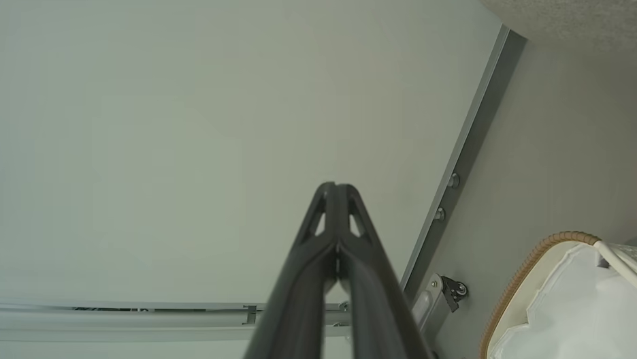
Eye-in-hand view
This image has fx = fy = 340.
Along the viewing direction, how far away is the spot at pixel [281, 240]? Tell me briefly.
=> The camera is 31.6 in from the spot at pixel [281, 240].
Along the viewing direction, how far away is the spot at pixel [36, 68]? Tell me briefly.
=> The camera is 21.0 in from the spot at pixel [36, 68].
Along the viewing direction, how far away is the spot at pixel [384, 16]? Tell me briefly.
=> The camera is 22.0 in from the spot at pixel [384, 16].
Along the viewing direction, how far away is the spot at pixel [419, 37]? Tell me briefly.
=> The camera is 22.9 in from the spot at pixel [419, 37].
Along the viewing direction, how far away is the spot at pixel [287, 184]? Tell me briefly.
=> The camera is 28.4 in from the spot at pixel [287, 184].
